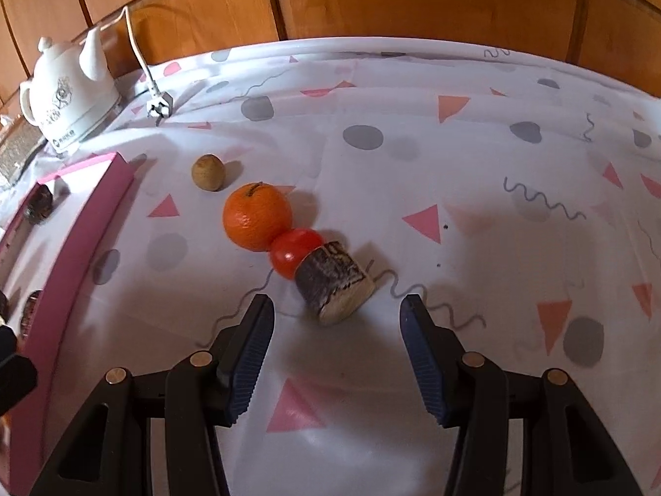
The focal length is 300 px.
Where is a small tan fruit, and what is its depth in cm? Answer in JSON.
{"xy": [208, 170], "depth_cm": 19.5}
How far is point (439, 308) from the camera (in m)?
0.138
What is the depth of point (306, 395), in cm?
11.8
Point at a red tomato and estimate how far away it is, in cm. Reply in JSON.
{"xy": [292, 246], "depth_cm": 14.7}
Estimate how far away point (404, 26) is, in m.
0.307
